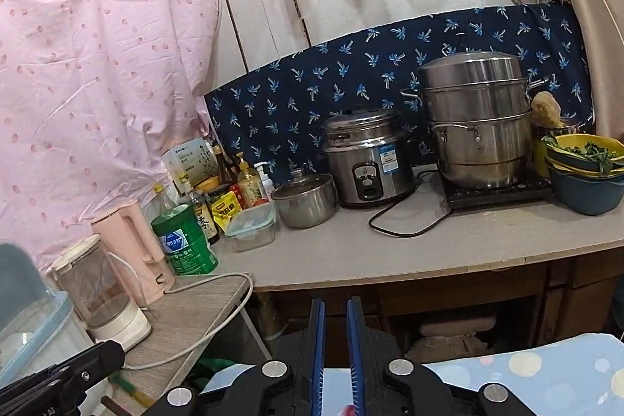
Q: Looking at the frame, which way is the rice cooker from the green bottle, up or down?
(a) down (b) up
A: b
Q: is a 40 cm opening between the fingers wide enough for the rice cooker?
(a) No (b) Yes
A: b
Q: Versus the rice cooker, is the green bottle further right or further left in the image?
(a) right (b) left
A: b
